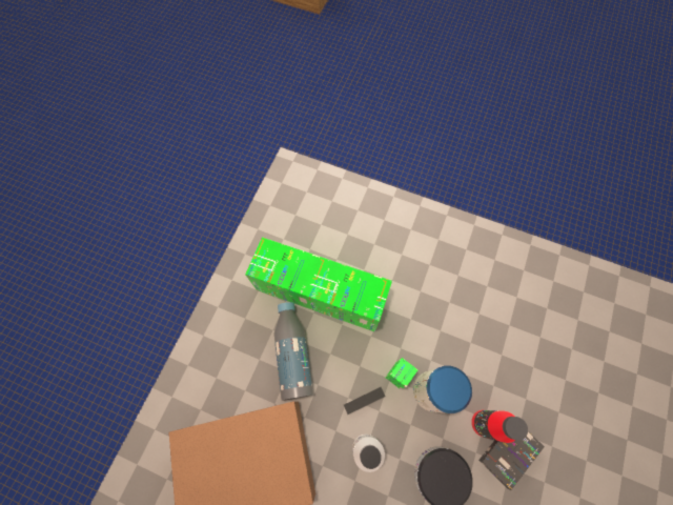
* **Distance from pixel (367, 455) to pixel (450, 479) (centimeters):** 15.2
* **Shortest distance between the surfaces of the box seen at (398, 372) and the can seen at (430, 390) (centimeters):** 1.4
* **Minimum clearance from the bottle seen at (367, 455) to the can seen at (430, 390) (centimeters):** 9.0
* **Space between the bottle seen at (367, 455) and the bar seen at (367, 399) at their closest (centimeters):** 3.7
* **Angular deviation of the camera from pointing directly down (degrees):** 20
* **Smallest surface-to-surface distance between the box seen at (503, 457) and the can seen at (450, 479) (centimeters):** 2.5
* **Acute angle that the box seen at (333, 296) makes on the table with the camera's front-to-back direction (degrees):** 69
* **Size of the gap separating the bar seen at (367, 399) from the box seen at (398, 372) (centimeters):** 1.7
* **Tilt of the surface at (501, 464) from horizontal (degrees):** 0
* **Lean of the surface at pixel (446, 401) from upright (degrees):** 90
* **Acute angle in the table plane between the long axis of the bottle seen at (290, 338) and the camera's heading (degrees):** 8
